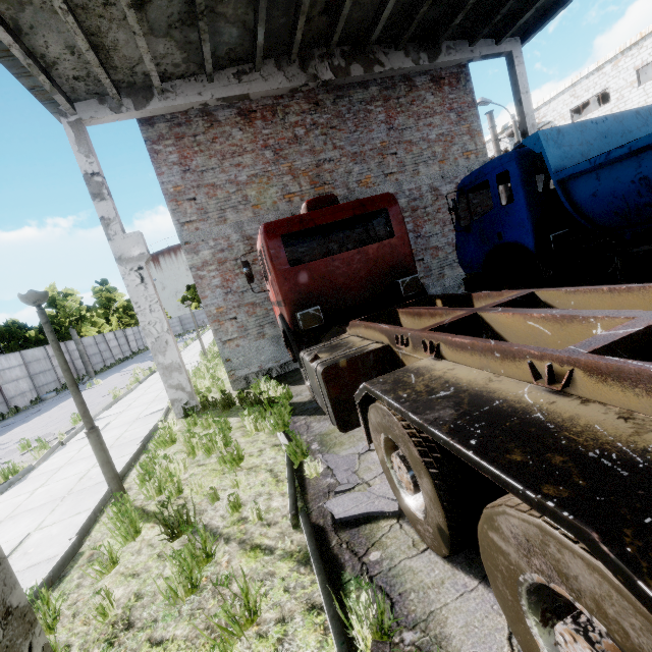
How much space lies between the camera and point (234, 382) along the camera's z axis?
383 inches

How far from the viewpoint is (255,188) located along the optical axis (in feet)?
31.2

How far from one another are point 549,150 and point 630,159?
128cm

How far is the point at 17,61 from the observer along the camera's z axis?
245 inches

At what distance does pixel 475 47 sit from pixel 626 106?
2129cm

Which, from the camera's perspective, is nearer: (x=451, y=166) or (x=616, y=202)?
(x=616, y=202)

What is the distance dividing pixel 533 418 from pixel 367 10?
10.6 meters

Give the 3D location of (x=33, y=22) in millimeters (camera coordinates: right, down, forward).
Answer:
(-5075, -5251, 5648)

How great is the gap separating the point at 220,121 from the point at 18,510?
32.8 feet

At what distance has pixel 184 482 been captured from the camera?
201 inches

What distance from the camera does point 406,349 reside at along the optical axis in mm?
3414

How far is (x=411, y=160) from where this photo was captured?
10.7 m

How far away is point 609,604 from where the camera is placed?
41.7 inches

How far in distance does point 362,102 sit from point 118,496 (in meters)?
11.6

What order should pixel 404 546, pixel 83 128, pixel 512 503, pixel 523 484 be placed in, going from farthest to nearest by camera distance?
pixel 83 128 > pixel 404 546 > pixel 512 503 > pixel 523 484

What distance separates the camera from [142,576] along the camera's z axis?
341 cm

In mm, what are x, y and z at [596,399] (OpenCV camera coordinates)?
(1316, 359, 1586)

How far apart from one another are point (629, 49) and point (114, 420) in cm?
3589

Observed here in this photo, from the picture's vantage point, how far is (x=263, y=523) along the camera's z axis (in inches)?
144

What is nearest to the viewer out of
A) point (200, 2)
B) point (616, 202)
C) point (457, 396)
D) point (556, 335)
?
point (457, 396)

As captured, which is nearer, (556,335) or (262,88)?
(556,335)

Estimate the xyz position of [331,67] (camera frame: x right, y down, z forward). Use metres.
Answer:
(0.16, -7.19, 9.07)

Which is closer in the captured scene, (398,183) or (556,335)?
(556,335)
